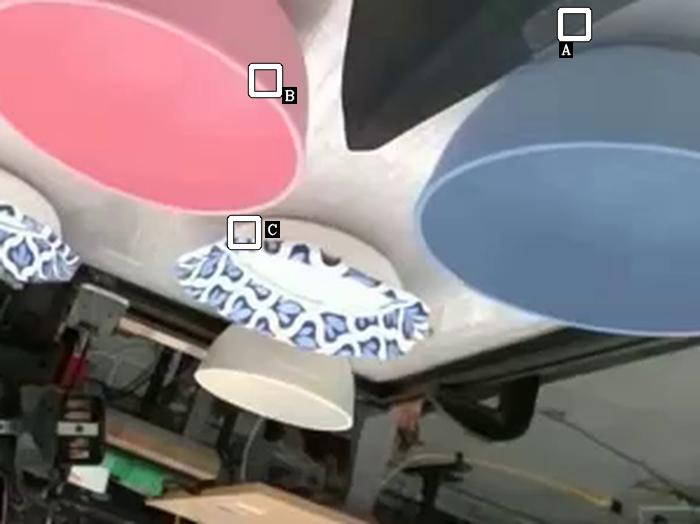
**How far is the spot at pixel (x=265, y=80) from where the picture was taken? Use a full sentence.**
The spot at pixel (x=265, y=80) lies at roughly 11.0 inches from the camera.

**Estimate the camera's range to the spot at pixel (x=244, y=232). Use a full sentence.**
The distance between the lens and the spot at pixel (x=244, y=232) is 21.0 inches.

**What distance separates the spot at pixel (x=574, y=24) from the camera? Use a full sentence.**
Looking through the camera, the spot at pixel (x=574, y=24) is about 2.9 inches away.

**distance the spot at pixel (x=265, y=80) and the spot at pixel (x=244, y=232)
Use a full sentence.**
The spot at pixel (x=265, y=80) and the spot at pixel (x=244, y=232) sit about 10.2 inches from each other.

